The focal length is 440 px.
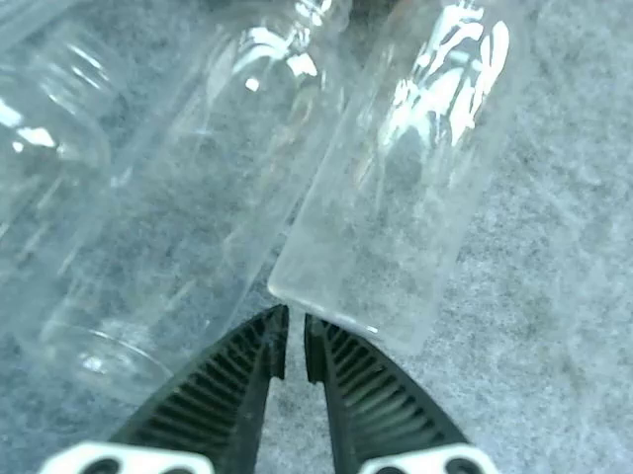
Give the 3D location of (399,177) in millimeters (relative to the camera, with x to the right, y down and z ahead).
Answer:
(22, -19, 139)

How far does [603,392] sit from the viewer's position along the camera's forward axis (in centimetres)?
14.7

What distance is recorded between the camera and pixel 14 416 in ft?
0.379

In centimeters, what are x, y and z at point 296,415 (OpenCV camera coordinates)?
(-0.9, 5.1, 12.9)

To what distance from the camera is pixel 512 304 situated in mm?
143

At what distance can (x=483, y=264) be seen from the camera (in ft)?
0.467

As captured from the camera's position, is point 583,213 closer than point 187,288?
No

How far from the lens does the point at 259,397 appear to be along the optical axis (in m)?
0.094

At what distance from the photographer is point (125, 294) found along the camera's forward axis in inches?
4.82

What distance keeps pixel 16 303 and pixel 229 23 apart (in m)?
0.098

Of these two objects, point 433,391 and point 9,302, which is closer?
point 9,302

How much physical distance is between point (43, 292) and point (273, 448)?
2.99 inches

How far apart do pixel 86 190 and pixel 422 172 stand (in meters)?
0.098

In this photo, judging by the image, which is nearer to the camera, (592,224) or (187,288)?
(187,288)

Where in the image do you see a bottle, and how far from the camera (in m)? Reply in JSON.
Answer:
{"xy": [396, 197], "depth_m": 0.138}

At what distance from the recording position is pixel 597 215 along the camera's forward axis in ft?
0.494

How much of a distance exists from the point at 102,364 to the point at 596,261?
0.155 metres

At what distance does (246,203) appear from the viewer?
13.0 cm
